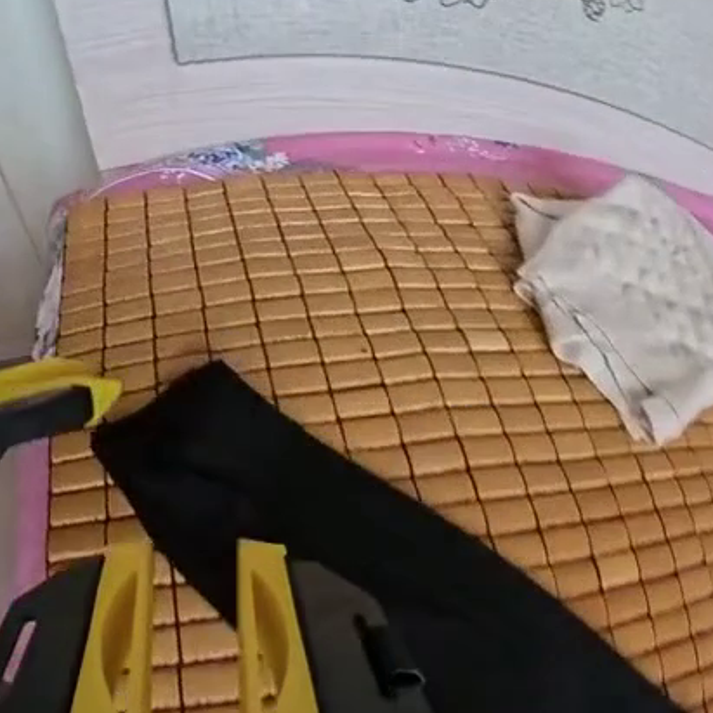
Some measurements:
| est. distance the spot at pixel (373,495) to the woven mat at (403,304) | 191 mm |
| the woven mat at (403,304) to the spot at pixel (373,495) depth separation | 128 mm |
| range to the spot at pixel (195,635) | 246 mm |
